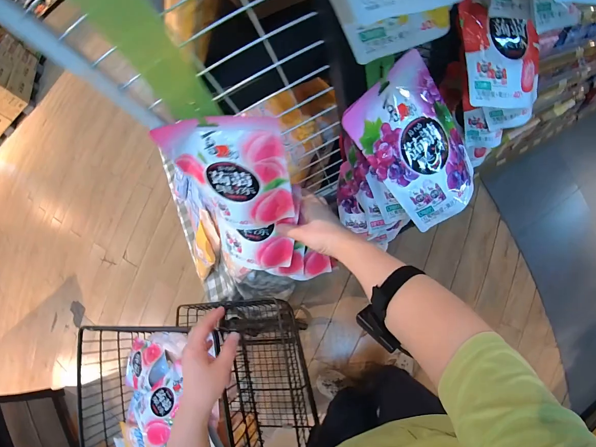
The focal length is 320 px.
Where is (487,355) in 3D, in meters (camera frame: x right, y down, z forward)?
(0.170, 0.112, 0.224)

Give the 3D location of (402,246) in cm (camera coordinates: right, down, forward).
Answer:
(48.3, 10.1, 139.0)

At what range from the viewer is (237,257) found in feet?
1.72

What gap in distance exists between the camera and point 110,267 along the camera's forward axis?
5.749 ft

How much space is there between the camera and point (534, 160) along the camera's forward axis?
1311 millimetres

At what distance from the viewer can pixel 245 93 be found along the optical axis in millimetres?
321

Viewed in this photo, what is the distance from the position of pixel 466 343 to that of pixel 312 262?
386mm

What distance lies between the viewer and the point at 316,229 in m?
0.42

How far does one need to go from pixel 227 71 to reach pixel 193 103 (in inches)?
1.91

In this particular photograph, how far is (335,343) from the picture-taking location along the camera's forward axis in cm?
136.3

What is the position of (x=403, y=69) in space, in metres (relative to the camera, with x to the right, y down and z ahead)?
(0.116, -0.167, 0.298)

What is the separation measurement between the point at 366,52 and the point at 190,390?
410 mm

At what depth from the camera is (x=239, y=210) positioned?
1.302 feet

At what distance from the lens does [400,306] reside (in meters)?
0.33

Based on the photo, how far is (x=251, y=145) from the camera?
11.93 inches
